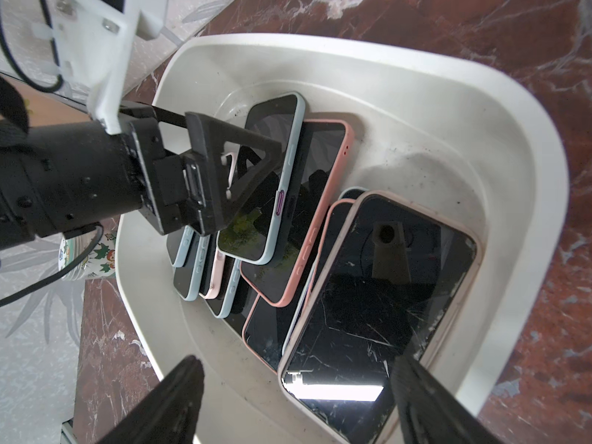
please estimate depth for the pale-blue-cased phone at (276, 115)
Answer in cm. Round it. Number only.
24
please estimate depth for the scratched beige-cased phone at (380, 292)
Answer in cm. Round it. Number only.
16
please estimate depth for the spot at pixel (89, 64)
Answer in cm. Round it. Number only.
15
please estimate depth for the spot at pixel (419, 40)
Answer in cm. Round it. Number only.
20
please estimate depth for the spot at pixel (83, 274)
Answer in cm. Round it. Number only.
42
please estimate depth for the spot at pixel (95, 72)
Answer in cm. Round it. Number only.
15
